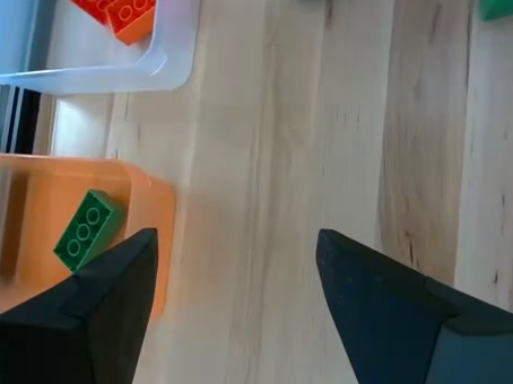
Find the depth of the green block seen at (96, 224). [mm] Leave out the unit. 292
Find the depth of the orange block seen at (131, 11). [mm] Leave out the unit. 300
You're looking through the wrist camera. How would you move to aim straight at the orange block seen at (131, 11)? [mm] Leave out the unit. Use signs: + is right and down. [-76, -86]
How far must I translate sideways so my jaws align with the green block seen at (96, 224)? [mm] Leave out the unit. Use signs: + is right. -102
